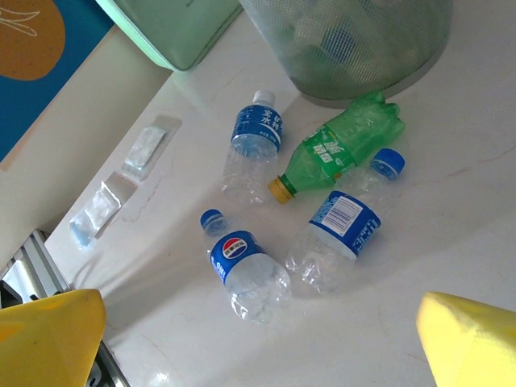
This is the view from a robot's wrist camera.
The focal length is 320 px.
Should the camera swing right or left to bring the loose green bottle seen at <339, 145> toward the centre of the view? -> Right.
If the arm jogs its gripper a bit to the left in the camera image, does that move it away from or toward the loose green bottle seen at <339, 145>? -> Away from.
